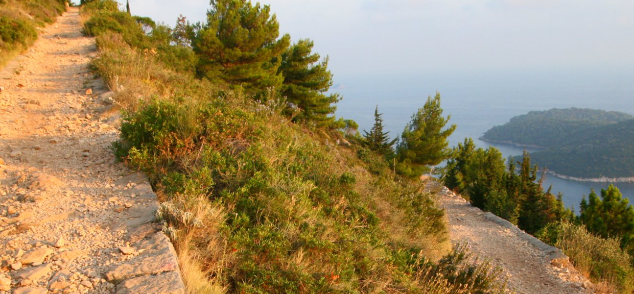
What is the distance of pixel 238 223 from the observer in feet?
12.8

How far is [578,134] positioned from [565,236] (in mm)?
77416

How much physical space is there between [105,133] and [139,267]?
3843mm

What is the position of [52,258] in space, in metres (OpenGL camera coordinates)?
(-1.98, -0.84, -3.24)

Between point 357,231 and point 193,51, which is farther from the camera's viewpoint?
point 193,51

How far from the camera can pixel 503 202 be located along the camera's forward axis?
18876 mm

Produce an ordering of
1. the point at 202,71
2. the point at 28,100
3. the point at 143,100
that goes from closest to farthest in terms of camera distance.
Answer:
the point at 143,100 < the point at 28,100 < the point at 202,71

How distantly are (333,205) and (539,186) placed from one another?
18.8 m

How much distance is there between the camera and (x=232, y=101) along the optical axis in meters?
7.91

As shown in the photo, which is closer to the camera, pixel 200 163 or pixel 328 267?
pixel 328 267

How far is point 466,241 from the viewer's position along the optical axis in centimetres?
638

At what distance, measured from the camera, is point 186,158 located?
4.99m

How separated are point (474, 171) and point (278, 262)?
83.0 feet

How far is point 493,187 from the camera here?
2138cm

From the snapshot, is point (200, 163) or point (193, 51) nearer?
point (200, 163)

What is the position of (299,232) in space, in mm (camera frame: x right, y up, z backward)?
(-161, -799, -3952)

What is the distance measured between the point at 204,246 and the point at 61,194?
1875 mm

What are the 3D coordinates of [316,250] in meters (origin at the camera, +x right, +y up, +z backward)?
(0.00, -0.93, -3.78)

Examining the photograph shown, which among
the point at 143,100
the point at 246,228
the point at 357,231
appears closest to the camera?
the point at 246,228

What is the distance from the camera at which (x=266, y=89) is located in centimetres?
1709

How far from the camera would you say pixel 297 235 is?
3.90m

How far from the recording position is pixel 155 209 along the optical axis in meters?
4.04

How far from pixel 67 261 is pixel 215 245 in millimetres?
1068
